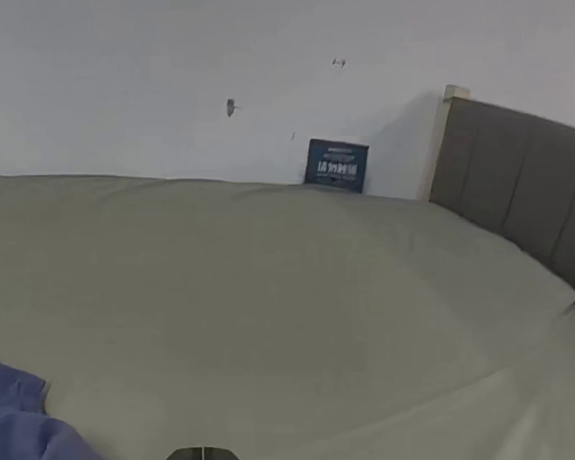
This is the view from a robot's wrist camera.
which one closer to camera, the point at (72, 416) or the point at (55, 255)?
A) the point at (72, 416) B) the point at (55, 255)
A
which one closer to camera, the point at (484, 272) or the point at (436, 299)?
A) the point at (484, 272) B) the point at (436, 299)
B
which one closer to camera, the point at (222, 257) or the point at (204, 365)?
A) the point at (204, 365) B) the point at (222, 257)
A
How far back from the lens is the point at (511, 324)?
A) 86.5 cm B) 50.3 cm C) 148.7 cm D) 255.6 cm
B
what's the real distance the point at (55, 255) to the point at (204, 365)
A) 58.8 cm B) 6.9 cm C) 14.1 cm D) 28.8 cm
D
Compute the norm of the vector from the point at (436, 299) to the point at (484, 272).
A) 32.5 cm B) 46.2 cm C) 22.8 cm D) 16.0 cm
D
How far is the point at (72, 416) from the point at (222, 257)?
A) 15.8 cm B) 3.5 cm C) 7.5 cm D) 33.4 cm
D
